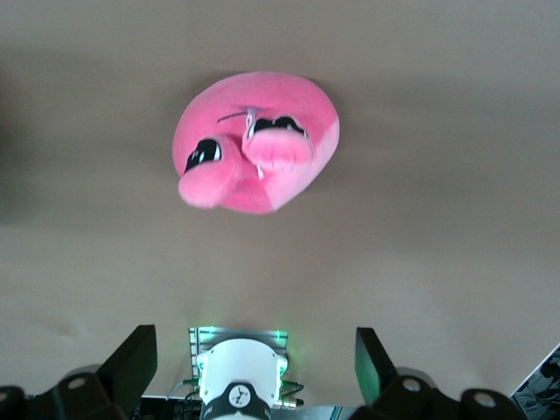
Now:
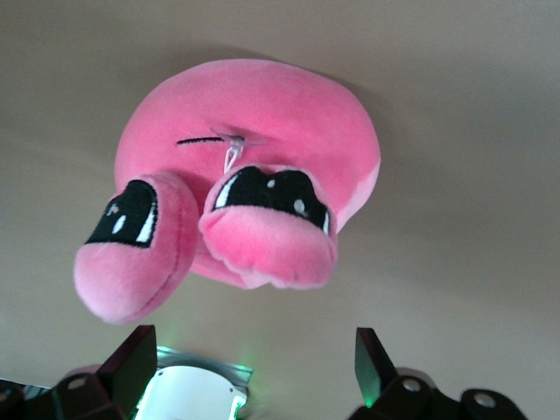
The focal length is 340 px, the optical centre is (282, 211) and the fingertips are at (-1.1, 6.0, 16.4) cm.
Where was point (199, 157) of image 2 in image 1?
[232, 125]
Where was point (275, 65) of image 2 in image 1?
[261, 73]
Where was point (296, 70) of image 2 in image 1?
[274, 74]
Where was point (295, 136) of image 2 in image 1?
[282, 105]
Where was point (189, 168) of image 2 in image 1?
[227, 131]
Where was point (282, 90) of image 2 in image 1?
[269, 84]
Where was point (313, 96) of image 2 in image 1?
[288, 84]
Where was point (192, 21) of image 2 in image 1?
[203, 60]
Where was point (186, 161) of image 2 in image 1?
[225, 128]
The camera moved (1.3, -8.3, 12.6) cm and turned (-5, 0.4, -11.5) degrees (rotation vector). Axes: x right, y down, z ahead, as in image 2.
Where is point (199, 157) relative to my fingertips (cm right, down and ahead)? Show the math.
Match in image 1: (232, 125)
Lens distortion: small
With the camera's turn undone = (232, 125) rotated by (5, -0.4, 11.5) degrees = (250, 84)
Parallax in y = 84 - 157 = -73 px
Pixels from centre = 84 - 211 = -127 px
Depth = (focal length * move down - pixels from centre * move ahead) / parallax = (340 * (-8.3) - (-127) * 12.6) / (-73) = (-2822 - (-1600.2)) / (-73) = -1221.8 / (-73) = 16.7 cm
Right of the camera = (x - centre x) * depth / focal length = (199 - 282) * 16.7 / 340 = -4.1 cm
Down from the camera = (y - centre y) * depth / focal length = (157 - 211) * 16.7 / 340 = -2.7 cm
Offset = (right, down, depth) - fingertips = (-4.1, -2.7, 16.7) - (-1.1, 6.0, 16.4) = (-3.0, -8.7, 0.3) cm
Is that point where the fingertips would close? no
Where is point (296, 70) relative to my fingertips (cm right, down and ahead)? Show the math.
Match in image 1: (274, 74)
Lens distortion: small
With the camera's turn undone = (274, 74) rotated by (5, -0.4, 11.5) degrees = (303, 39)
Parallax in y = 39 - 70 = -31 px
Pixels from centre = 39 - 211 = -172 px
Depth = (focal length * move down - pixels from centre * move ahead) / parallax = (340 * (-8.3) - (-172) * 12.6) / (-31) = (-2822 - (-2167.2)) / (-31) = -654.8 / (-31) = 21.1 cm
Right of the camera = (x - centre x) * depth / focal length = (296 - 282) * 21.1 / 340 = 0.9 cm
Down from the camera = (y - centre y) * depth / focal length = (70 - 211) * 21.1 / 340 = -8.8 cm
Offset = (right, down, depth) - fingertips = (0.9, -8.8, 21.1) - (-1.1, 6.0, 16.4) = (2.0, -14.8, 4.7) cm
Is that point where the fingertips would close? no
